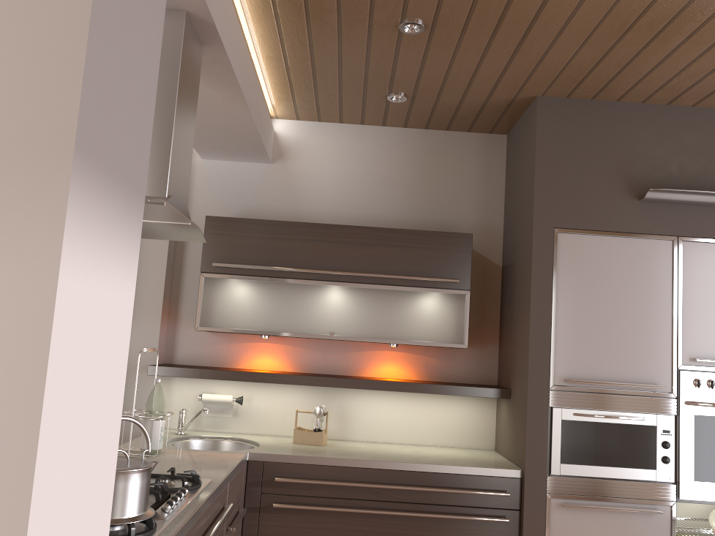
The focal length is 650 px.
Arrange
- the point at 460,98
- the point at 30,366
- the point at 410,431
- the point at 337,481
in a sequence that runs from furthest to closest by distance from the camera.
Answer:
1. the point at 410,431
2. the point at 460,98
3. the point at 337,481
4. the point at 30,366

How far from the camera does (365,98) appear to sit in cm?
336

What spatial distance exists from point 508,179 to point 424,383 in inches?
49.2

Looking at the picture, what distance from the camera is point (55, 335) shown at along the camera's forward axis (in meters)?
1.10

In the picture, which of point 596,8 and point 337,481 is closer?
point 596,8

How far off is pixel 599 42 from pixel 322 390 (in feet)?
7.21

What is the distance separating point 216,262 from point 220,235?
5.5 inches

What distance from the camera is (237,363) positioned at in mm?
3596

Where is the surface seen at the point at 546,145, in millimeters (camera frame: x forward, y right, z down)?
(3154, 917, -594)

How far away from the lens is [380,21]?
255cm

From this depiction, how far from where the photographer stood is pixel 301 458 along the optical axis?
3.00 m

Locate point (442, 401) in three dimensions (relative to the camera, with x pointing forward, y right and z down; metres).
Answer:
(3.59, 0.47, 0.74)

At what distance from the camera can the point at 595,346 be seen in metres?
3.05

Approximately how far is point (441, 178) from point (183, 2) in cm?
206

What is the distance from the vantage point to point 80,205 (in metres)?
1.16

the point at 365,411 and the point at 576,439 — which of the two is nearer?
the point at 576,439

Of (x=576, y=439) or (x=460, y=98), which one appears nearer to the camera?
(x=576, y=439)

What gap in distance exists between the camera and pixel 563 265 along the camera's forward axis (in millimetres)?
3097

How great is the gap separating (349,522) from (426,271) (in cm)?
127

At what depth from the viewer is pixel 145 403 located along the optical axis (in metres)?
3.41

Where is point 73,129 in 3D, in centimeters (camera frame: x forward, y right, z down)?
(112, -49, -24)

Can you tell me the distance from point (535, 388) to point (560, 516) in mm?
582

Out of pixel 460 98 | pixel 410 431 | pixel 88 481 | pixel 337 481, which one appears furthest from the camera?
pixel 410 431
